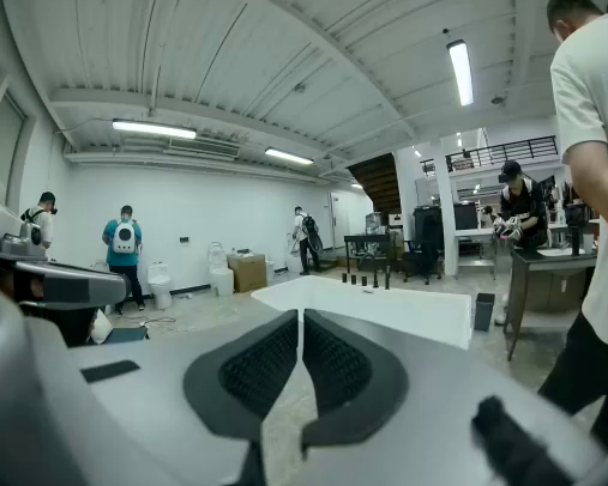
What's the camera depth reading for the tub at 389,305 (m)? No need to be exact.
1.3
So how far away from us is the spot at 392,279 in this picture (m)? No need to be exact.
3.4
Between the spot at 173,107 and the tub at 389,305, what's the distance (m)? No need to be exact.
3.3
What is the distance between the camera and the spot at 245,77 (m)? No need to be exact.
1.6
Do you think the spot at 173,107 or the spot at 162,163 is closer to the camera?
spot at 173,107
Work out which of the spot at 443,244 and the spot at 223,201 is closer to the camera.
spot at 443,244
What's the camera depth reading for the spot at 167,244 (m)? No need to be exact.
3.2
